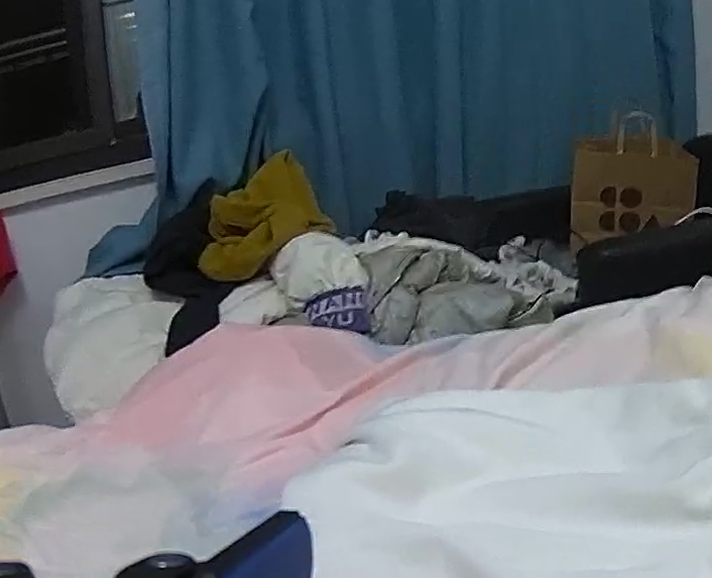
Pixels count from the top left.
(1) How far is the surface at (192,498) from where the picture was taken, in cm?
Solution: 54.1 centimeters.
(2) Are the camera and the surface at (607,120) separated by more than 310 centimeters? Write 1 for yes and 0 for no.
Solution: 0
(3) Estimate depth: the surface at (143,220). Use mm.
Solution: 1692 millimeters.
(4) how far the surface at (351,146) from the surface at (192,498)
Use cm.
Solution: 139.5 centimeters.
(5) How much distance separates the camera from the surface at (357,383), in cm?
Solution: 63.7 centimeters.
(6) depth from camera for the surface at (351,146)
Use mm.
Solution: 1839 millimeters.
